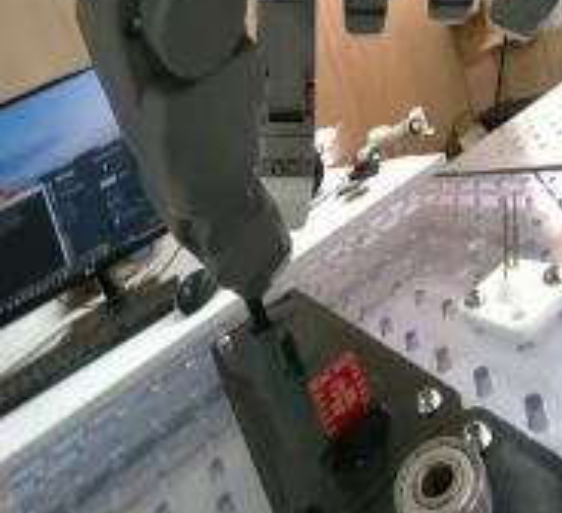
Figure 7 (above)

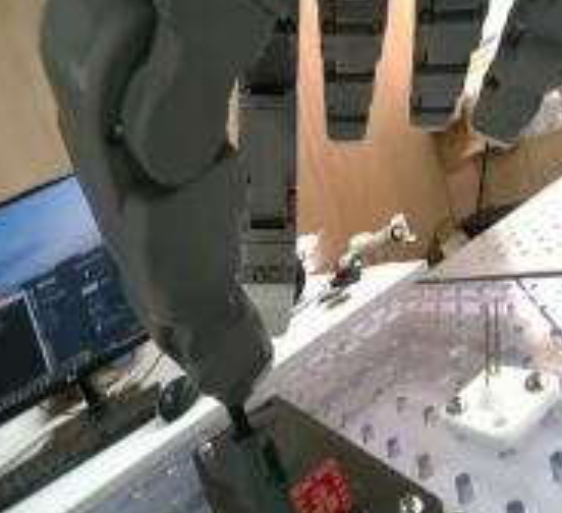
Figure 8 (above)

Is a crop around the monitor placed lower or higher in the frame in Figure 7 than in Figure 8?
higher
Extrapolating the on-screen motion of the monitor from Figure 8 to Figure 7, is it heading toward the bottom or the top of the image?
the top
